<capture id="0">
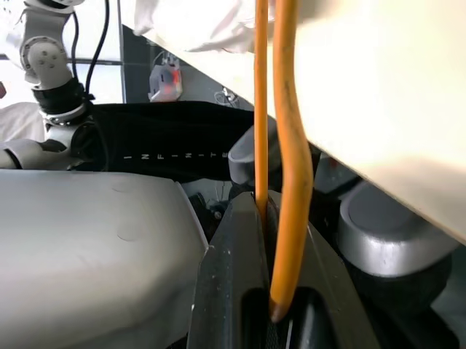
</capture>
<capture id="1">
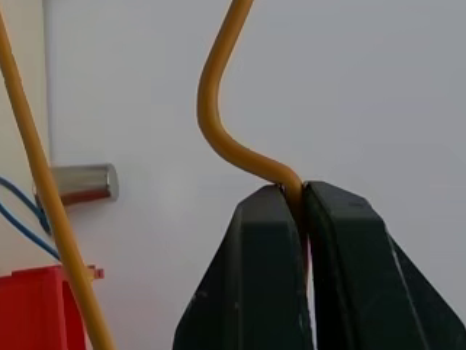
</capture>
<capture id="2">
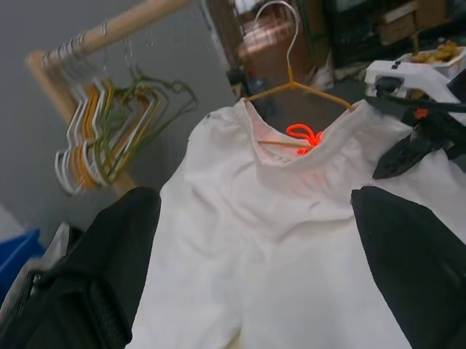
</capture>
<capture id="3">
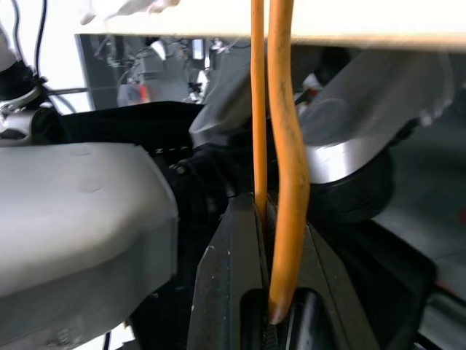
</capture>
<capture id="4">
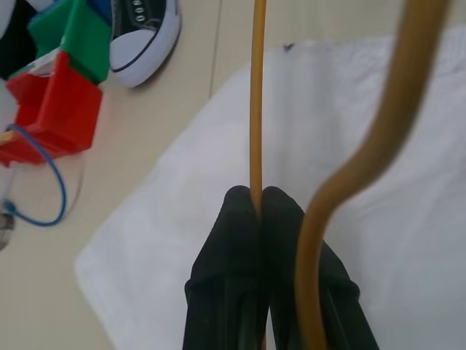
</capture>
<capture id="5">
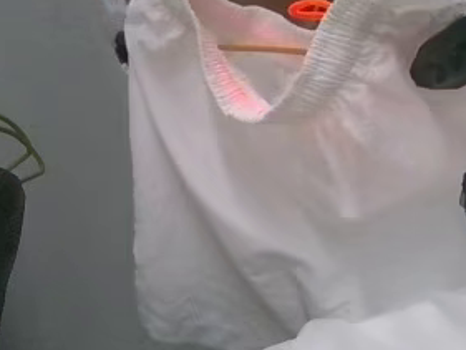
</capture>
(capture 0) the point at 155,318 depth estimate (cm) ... 21
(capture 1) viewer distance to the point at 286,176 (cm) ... 10
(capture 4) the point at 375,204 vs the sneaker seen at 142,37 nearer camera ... point at 375,204
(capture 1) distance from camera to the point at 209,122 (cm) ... 11
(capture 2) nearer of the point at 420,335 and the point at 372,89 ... point at 420,335
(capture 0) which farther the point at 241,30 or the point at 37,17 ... point at 37,17
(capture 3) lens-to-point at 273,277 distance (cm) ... 6
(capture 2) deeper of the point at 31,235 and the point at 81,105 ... point at 31,235
